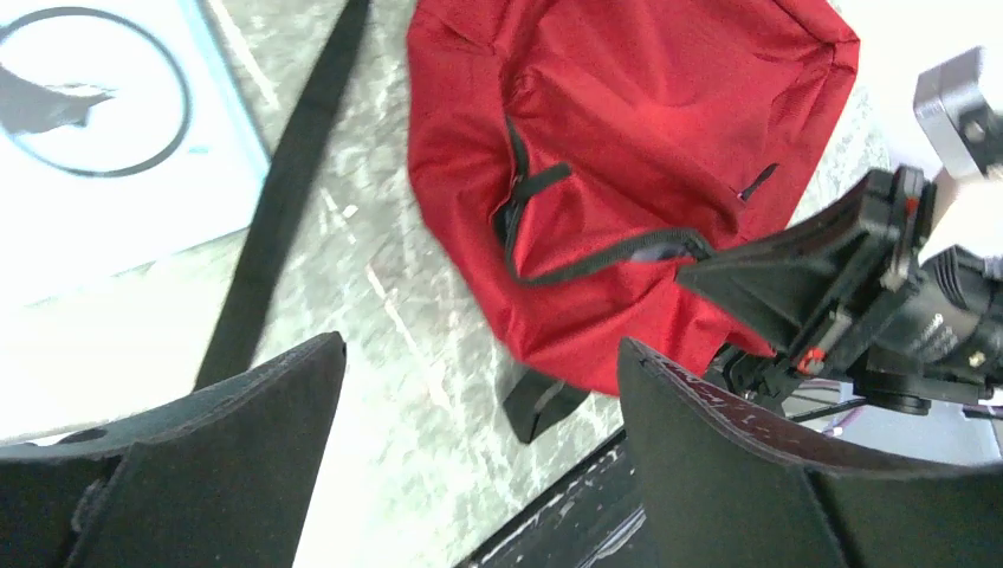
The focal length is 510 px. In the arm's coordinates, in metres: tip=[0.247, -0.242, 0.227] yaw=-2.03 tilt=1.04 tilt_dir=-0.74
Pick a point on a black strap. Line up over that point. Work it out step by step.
Black strap: pixel (301, 150)
Going straight down, the gripper lands at: (357, 336)
Offset right in the picture ≈ -0.042 m
Offset up in the picture ≈ 0.116 m
Picture right, in the arm's axes = (cos(yaw), sin(yaw)) = (cos(-2.03), sin(-2.03)) = (-0.443, -0.896)
Picture up, in the arm's axes = (-sin(yaw), cos(yaw)) = (0.896, -0.443)
Move = offset right * picture right + offset up * picture up = -0.042 * (-0.443, -0.896) + 0.116 * (0.896, -0.443) = (0.123, -0.014) m
Target = tip + move = (0.247, -0.242) + (0.123, -0.014) = (0.370, -0.256) m
Distance to move = sqrt(0.123^2 + (-0.014)^2) = 0.124 m
Lined up to begin with (within 0.02 m)? 0.124 >= 0.02, so no
